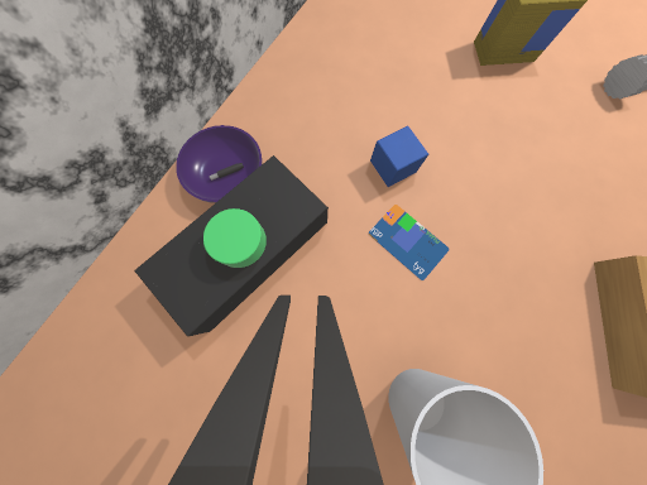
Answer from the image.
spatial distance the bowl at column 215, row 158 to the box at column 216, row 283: 0.177 m
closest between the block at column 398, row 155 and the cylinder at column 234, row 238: the cylinder
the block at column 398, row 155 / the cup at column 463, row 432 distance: 0.281 m
